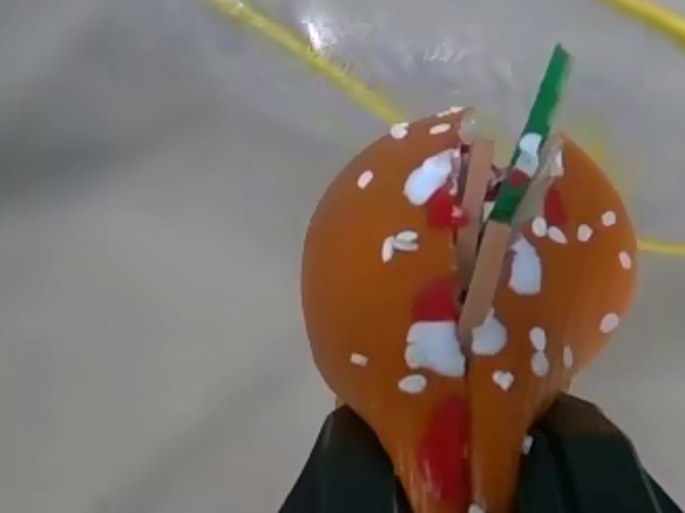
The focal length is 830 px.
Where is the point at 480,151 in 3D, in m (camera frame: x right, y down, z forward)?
(0.015, -0.011, 0.088)

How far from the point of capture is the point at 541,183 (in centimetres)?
8.8

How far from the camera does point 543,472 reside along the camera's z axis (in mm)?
70

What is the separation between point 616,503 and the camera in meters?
0.064

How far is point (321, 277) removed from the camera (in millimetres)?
89

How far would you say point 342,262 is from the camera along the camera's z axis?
8.6cm

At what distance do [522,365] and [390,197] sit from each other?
0.023 meters

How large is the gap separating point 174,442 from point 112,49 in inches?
6.43

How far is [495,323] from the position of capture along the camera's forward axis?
0.075 meters

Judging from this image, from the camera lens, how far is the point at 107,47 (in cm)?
29.2

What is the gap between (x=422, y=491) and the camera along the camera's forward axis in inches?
2.69

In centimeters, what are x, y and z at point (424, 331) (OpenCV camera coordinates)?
(0.7, 0.7, 7.5)

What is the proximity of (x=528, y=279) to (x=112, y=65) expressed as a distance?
0.235 meters

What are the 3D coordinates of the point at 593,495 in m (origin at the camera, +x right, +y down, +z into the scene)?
(0.020, 0.019, 0.065)

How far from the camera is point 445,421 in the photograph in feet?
0.232
